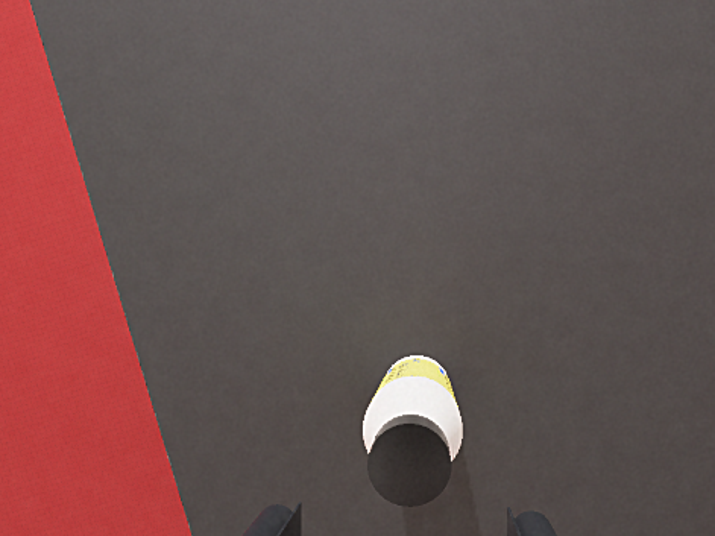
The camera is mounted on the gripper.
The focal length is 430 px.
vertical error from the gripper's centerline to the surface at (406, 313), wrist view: Up by 5.9 centimetres.
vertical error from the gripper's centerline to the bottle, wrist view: Up by 1.6 centimetres.
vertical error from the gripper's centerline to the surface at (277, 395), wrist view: Up by 0.4 centimetres.
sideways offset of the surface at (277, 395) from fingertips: Left by 9.5 centimetres.
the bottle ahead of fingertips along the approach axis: 2.8 centimetres.
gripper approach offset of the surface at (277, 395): 16.2 centimetres.
